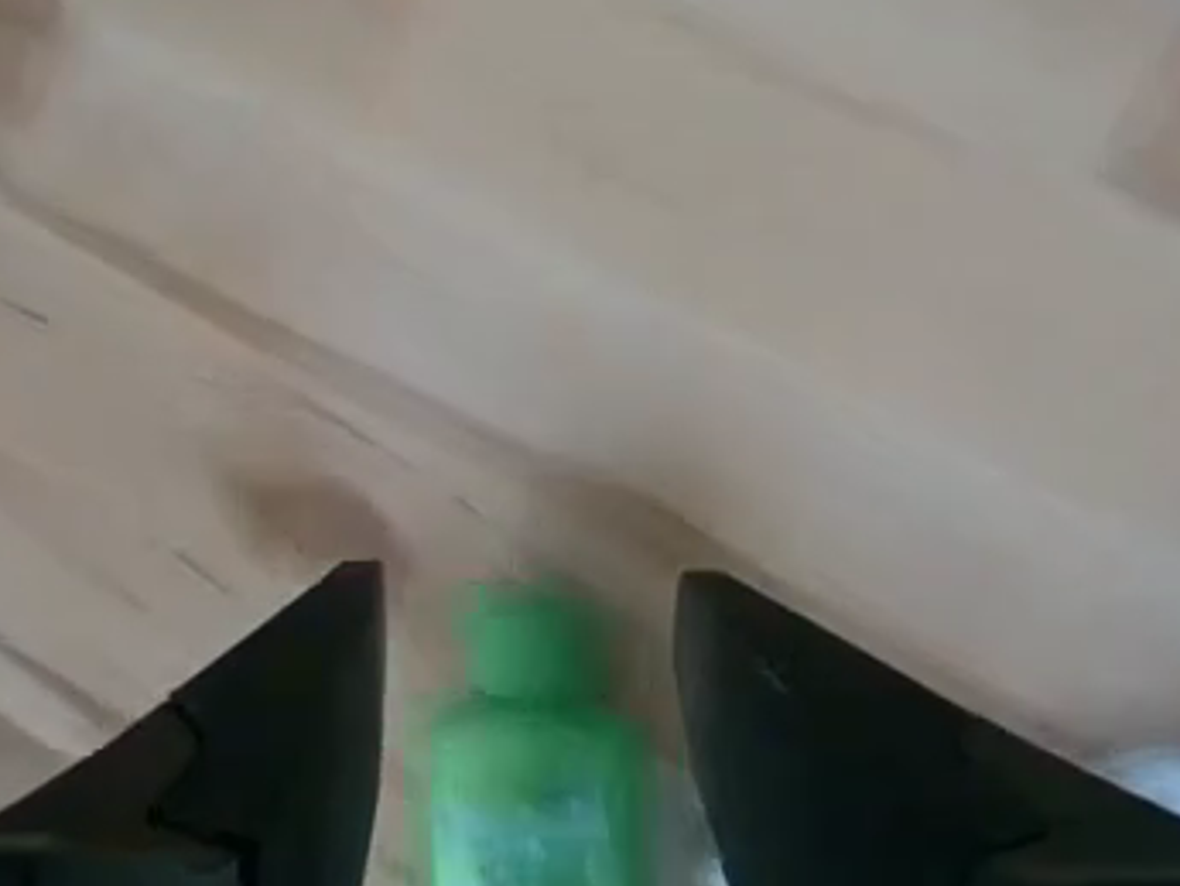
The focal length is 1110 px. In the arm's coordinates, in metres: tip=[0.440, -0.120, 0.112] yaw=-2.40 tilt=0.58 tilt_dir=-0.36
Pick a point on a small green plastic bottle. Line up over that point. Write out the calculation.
Small green plastic bottle: pixel (528, 826)
Where the gripper would land: (648, 629)
Error right in the picture ≈ -0.017 m
Error up in the picture ≈ -0.030 m
Picture right, in the arm's axes = (cos(yaw), sin(yaw)) = (cos(-2.40), sin(-2.40)) = (-0.737, -0.675)
Picture up, in the arm's axes = (-sin(yaw), cos(yaw)) = (0.675, -0.737)
Move = error right × picture right + error up × picture up = -0.017 × (-0.737, -0.675) + (-0.030) × (0.675, -0.737) = (-0.008, 0.034) m
Target = tip + move = (0.440, -0.120) + (-0.008, 0.034) = (0.432, -0.086) m
Distance to move = √((-0.008)² + 0.034²) = 0.035 m
Already lined up (within 0.02 m)? 0.035 ≥ 0.02, so no
